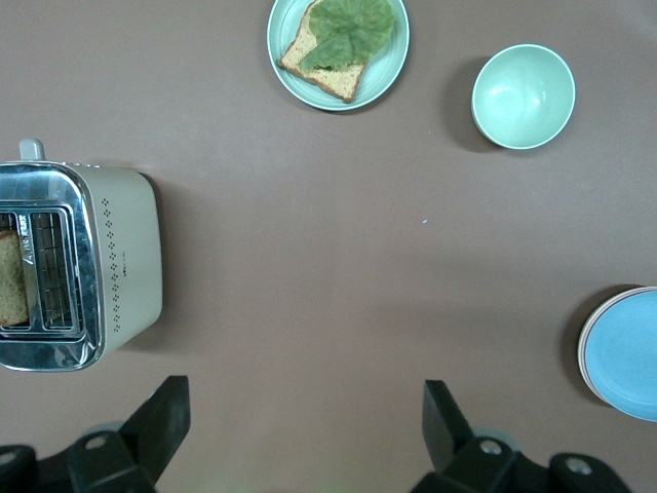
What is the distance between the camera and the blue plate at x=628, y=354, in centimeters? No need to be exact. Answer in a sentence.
The camera is separated from the blue plate at x=628, y=354 by 60 cm.
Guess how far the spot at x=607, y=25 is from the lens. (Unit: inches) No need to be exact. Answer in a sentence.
The depth of the spot at x=607, y=25 is 22 in.
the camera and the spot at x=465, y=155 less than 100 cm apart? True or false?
True
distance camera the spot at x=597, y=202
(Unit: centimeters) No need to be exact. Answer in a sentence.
In this image, the depth of the spot at x=597, y=202 is roughly 59 cm.
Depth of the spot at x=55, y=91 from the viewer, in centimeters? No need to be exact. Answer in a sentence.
The spot at x=55, y=91 sits 60 cm from the camera.
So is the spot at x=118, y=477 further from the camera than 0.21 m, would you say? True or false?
False
